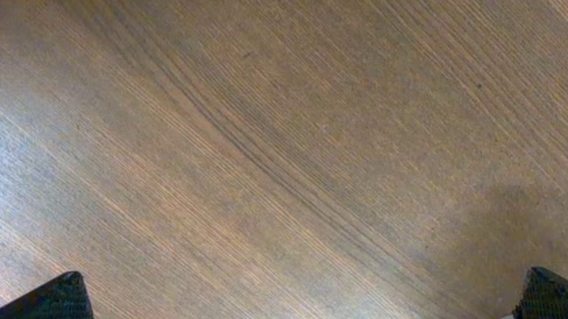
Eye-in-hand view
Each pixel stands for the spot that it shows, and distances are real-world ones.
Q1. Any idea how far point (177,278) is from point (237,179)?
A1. The distance is about 0.103 meters.

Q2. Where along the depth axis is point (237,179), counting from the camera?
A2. 0.383 meters from the camera.

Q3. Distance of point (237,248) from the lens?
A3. 0.393 meters, roughly.

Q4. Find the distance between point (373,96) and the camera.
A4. Point (373,96) sits about 0.370 meters away.

